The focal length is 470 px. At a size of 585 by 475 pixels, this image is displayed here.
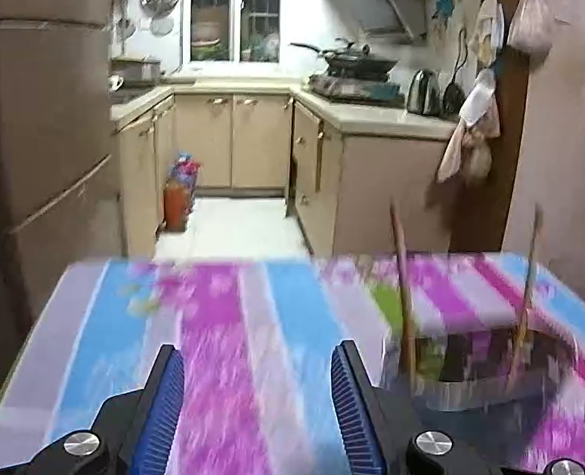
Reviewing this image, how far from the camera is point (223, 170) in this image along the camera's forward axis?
3.20m

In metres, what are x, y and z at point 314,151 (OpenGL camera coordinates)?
(0.107, 0.401, -2.151)

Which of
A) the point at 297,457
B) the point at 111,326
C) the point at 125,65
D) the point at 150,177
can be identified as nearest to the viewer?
the point at 297,457

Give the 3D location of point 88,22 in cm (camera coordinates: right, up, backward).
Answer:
(-46.7, 50.4, -92.3)

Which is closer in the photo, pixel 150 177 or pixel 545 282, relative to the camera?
pixel 545 282

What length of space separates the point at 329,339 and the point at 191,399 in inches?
7.05

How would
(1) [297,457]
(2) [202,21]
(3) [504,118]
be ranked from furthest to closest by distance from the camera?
1. (2) [202,21]
2. (3) [504,118]
3. (1) [297,457]

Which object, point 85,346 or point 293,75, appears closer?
point 85,346

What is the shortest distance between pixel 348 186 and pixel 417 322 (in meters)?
1.22

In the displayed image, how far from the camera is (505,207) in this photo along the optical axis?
156.2 centimetres

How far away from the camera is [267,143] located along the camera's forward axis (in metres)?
3.13

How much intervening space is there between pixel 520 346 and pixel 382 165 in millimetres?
1471

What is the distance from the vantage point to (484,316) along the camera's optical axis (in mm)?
591

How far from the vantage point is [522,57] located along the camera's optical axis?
136.5 cm

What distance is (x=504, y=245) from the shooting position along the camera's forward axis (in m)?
1.61

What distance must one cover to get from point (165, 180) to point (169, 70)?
113.0 centimetres

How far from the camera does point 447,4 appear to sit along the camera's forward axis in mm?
1859

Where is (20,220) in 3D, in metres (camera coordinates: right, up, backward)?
(-0.481, 0.029, -0.727)

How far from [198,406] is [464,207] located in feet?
5.31

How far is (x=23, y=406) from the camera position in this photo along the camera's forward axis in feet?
1.23

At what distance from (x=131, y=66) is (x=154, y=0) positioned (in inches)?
29.20

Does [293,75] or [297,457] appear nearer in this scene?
[297,457]

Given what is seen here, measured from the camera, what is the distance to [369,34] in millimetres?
2661
